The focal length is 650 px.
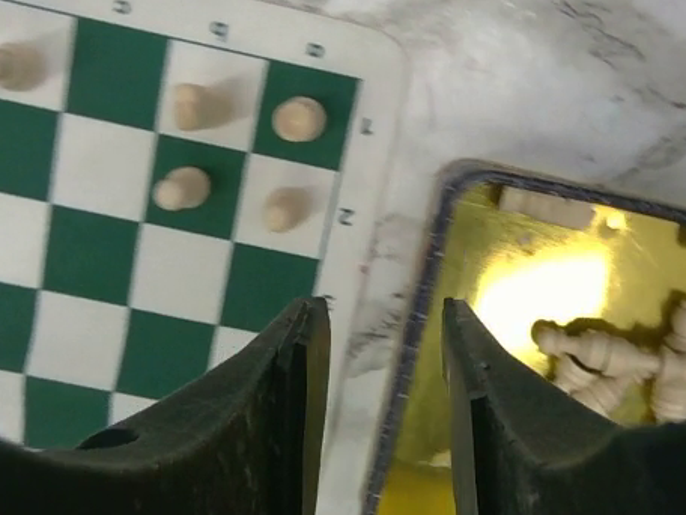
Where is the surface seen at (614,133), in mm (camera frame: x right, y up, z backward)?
(110, 50, -253)

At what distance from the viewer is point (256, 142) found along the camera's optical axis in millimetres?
262

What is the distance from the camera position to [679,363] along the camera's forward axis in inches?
9.93

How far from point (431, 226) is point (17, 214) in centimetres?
16.7

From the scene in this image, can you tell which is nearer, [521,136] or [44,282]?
[521,136]

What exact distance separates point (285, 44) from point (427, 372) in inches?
5.74

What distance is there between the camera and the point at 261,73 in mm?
255

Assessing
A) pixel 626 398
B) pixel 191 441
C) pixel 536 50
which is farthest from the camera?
pixel 626 398

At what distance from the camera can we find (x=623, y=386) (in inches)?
10.27

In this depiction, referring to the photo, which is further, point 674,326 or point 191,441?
point 674,326

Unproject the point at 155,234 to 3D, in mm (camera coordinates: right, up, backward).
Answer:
(-75, 10, -273)

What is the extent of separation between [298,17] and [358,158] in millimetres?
59

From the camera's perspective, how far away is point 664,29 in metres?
0.242

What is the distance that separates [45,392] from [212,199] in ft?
0.367

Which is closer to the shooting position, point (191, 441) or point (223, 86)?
point (191, 441)

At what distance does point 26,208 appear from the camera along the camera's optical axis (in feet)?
0.899

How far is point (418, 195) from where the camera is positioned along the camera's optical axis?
0.866ft

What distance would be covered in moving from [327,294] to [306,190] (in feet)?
0.145

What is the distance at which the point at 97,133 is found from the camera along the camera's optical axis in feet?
0.868

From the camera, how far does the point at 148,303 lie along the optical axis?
0.922 ft

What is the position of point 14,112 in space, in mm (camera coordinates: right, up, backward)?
(-128, 57, -265)

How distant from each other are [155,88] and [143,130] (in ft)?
0.057

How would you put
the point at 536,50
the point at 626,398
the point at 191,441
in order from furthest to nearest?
the point at 626,398 → the point at 536,50 → the point at 191,441
